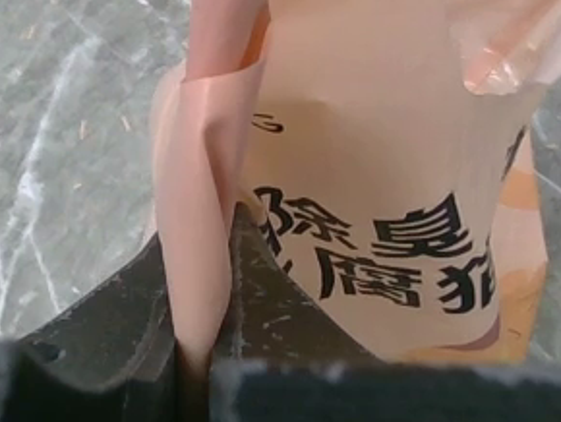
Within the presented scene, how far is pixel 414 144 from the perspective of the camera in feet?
0.516

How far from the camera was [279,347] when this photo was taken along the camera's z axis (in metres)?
0.081

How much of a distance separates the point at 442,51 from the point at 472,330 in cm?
9.2

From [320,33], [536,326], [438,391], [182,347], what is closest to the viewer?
[438,391]

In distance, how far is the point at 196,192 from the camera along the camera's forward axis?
0.099 meters

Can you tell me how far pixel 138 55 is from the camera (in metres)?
0.404

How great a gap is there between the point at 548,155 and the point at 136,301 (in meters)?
0.328

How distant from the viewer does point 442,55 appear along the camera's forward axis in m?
0.147

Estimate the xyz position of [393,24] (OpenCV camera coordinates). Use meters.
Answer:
(0.022, -0.036, 0.145)

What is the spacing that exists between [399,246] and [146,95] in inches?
9.75

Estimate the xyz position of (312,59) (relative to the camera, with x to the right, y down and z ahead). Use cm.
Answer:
(0.6, -3.0, 14.8)

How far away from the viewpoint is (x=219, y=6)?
8.5 centimetres

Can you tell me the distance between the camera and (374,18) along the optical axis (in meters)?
0.144

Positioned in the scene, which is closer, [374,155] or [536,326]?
[374,155]

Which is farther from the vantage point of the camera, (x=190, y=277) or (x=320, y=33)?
(x=320, y=33)

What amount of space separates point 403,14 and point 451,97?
0.020 m

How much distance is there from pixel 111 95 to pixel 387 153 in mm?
268

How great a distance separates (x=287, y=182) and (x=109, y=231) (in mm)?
225

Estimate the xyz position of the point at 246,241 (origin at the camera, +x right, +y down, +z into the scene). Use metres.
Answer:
(-0.005, 0.004, 0.119)

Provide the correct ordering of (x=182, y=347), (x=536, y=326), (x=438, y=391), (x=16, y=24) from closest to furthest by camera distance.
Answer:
(x=438, y=391)
(x=182, y=347)
(x=536, y=326)
(x=16, y=24)

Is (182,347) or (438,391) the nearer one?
(438,391)

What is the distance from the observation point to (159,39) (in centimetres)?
40.6

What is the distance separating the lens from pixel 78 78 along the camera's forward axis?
0.400m
